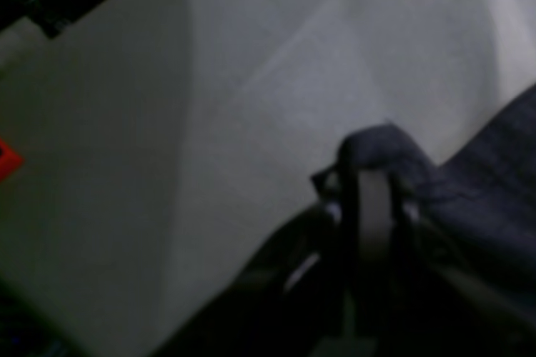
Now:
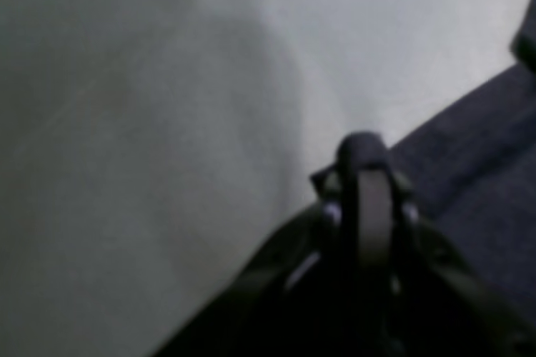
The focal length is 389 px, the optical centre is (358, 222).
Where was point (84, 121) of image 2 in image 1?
[327, 13]
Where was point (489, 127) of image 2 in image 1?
out of view
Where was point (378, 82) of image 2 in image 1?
out of view
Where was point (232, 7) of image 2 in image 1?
out of view
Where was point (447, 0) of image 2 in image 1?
out of view
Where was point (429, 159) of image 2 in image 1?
out of view
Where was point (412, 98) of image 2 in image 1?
out of view
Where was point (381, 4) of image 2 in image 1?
out of view
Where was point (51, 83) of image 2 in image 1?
out of view
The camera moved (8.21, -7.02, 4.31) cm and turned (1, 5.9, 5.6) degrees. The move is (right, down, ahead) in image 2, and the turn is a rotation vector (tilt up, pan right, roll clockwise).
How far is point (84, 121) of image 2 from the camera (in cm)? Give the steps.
Same point in image 1: (327, 13)
Lens distortion: small
With the camera's turn undone = (327, 13) rotated by (-1, -5.9, -5.6) degrees = (267, 24)
Shift in x = 267 − 84 = 183 px
Pixels from centre = 267 − 358 = -91 px
Depth = (focal length × move right − pixels from centre × move ahead) / shift = (389 × 8.21 − (-91) × 4.31) / 183 = (3193.69 − (-392.21)) / 183 = 3585.9 / 183 = 19.6 cm
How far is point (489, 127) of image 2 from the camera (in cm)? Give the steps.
Same point in image 1: out of view, so can't triangulate
Estimated depth ≈ 22.6 cm
